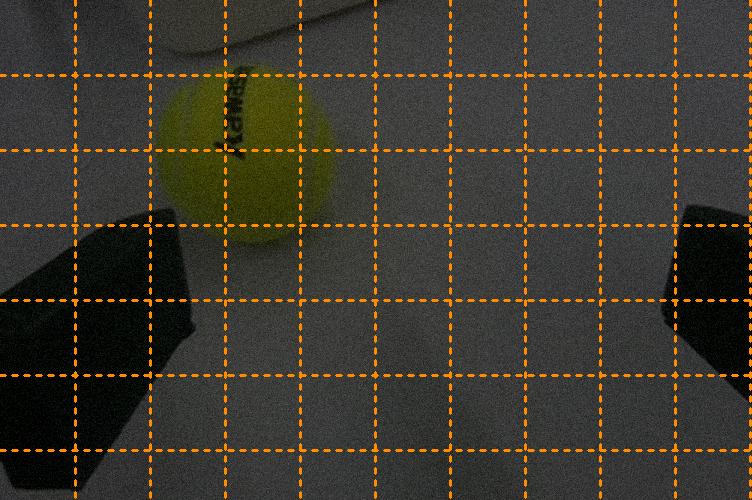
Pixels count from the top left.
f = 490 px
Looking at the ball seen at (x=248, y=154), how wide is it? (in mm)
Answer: 61
